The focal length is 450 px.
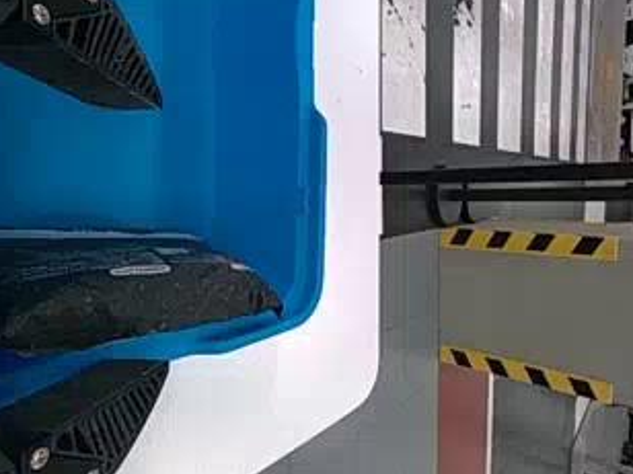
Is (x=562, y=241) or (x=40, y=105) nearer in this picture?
(x=40, y=105)

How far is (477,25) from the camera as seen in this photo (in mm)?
2546

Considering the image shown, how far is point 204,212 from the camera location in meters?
0.28

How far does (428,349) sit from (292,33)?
222.5 centimetres

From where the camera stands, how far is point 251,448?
1.077ft

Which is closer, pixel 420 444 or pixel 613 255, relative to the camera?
pixel 613 255

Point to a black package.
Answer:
[120,296]

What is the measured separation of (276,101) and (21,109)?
0.409 feet

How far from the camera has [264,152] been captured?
10.29 inches

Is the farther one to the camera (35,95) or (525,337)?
(525,337)

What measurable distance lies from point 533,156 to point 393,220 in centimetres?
223.6

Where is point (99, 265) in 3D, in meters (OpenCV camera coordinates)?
(-0.078, 0.010, 0.161)

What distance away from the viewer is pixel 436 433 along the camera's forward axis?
95.76 inches

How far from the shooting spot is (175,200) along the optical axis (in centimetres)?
26.6

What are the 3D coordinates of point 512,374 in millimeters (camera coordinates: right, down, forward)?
(938, 659, 2112)

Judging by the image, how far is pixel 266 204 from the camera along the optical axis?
0.861ft

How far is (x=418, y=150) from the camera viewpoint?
2.08 m

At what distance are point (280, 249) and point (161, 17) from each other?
150 mm
